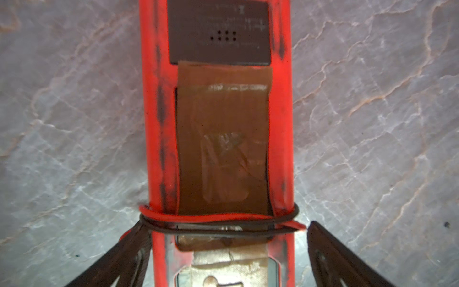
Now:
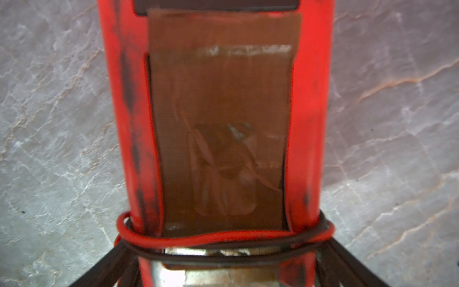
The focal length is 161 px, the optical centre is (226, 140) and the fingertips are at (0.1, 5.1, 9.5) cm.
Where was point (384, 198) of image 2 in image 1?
[382, 183]
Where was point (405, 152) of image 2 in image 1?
[387, 145]
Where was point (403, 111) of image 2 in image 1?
[379, 117]
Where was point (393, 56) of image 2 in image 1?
[364, 83]
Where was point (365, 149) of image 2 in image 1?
[361, 148]
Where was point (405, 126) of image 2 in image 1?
[382, 128]
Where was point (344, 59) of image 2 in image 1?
[335, 88]
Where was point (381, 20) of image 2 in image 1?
[353, 63]
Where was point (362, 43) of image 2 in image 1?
[344, 78]
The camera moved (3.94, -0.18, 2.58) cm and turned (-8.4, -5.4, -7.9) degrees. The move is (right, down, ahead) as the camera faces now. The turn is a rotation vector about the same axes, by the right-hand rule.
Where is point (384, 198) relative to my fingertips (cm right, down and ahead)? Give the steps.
In image 1: (382, 183)
Lens distortion: small
With the camera's turn undone = (382, 183) rotated by (8.4, 5.4, 7.9) degrees = (401, 185)
Shift in x = 401 − 384 = 17 px
Pixels from centre = 401 − 226 = 175 px
Depth = (focal length × move right − pixels from centre × move ahead) / shift = (161 × 3.94 − 175 × 2.58) / 17 = (634.34 − 451.5) / 17 = 182.84 / 17 = 10.8 cm
Right of the camera ≈ 10.6 cm
Down from the camera ≈ 3.6 cm
Offset = (right, down, depth) − fingertips = (10.6, 3.6, 10.8) − (0.1, 5.1, 9.5) = (10.5, -1.5, 1.3) cm
Would the fingertips close on that exact spot? no
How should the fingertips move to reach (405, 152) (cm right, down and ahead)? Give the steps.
In image 1: (387, 145)
Lens distortion: small
With the camera's turn undone = (387, 145) rotated by (8.4, 5.4, 7.9) degrees = (419, 146)
Shift in x = 419 − 405 = 14 px
Pixels from centre = 419 − 226 = 193 px
Depth = (focal length × move right − pixels from centre × move ahead) / shift = (161 × 3.94 − 193 × 2.58) / 14 = (634.34 − 497.94) / 14 = 136.4 / 14 = 9.7 cm
Right of the camera = (x − centre x) × depth / focal length = (405 − 226) × 9.7 / 161 = 10.8 cm
Down from the camera = (y − centre y) × depth / focal length = (152 − 140) × 9.7 / 161 = 0.7 cm
Offset = (right, down, depth) − fingertips = (10.8, 0.7, 9.7) − (0.1, 5.1, 9.5) = (10.7, -4.4, 0.2) cm
Would the fingertips close on that exact spot? no
